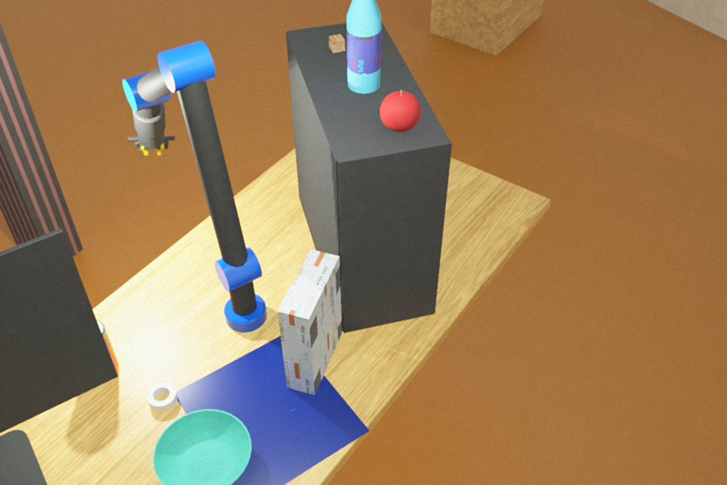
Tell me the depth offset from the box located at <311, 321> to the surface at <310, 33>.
0.23 metres.

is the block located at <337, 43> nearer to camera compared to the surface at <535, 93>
Yes.

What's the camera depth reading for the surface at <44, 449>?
1.39 metres.

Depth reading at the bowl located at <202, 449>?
1.38 metres.

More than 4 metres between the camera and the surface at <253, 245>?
No.

